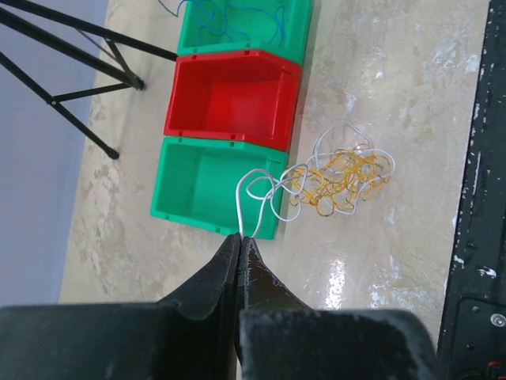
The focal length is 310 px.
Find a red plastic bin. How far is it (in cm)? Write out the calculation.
Position in the image: (238, 95)
Endpoints: (173, 87), (296, 104)
Apparent size = sqrt((296 - 173)^2 + (104 - 87)^2) = 124 px
Real size: about 18.2 cm
Depth = focal length * real size / apparent size = 310 * 18.2 / 124 = 45.5 cm
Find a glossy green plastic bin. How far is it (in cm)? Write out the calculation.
Position in the image: (251, 28)
Endpoints: (183, 22), (308, 32)
Apparent size = sqrt((308 - 183)^2 + (32 - 22)^2) = 125 px
Real size: about 18.3 cm
Depth = focal length * real size / apparent size = 310 * 18.3 / 125 = 45.4 cm
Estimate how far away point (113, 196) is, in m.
0.610
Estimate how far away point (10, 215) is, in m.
0.602
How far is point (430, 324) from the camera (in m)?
0.349
